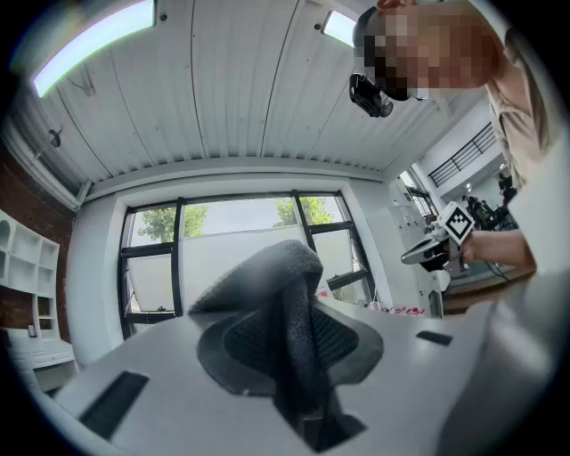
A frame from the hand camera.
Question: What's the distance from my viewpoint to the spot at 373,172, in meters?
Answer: About 2.404 meters

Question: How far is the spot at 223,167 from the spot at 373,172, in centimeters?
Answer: About 279.1 centimeters

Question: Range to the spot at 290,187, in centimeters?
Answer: About 201.7 centimeters

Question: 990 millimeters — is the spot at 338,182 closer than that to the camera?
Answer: No

